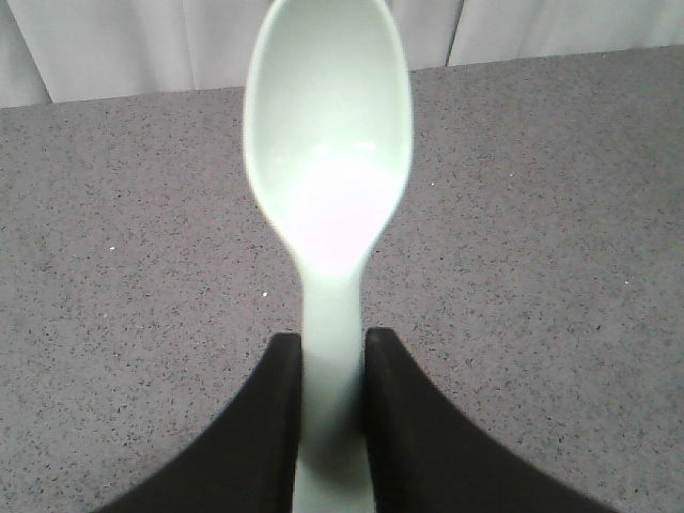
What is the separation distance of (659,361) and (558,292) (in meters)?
0.100

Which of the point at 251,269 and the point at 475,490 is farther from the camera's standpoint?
the point at 251,269

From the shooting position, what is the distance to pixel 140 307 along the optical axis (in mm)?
480

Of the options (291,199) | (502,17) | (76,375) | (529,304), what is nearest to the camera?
(291,199)

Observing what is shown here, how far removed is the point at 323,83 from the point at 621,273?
0.482 metres

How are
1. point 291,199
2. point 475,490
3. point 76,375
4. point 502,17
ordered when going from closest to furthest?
point 475,490 < point 291,199 < point 76,375 < point 502,17

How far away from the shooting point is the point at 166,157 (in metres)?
0.591

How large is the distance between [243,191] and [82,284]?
17.9cm

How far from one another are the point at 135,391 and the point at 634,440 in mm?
405

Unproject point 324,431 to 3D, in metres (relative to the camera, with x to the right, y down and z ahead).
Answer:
(-0.001, 0.040, 0.108)

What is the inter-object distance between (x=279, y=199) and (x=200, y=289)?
375 millimetres

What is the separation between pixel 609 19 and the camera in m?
0.712

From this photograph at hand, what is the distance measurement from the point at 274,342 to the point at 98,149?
558 millimetres

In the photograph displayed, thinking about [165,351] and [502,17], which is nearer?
[165,351]

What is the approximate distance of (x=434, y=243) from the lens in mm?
537

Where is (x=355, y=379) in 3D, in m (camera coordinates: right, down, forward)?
(0.006, 0.031, 0.112)

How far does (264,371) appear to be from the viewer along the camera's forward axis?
0.097 m

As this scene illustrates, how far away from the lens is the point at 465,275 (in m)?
0.516

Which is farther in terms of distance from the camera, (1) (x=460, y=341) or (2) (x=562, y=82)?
(2) (x=562, y=82)

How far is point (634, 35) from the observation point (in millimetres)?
740

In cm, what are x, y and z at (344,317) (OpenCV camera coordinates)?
(0.3, 1.8, 11.2)

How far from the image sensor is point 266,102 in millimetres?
143

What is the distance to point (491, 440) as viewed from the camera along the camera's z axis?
0.076 m
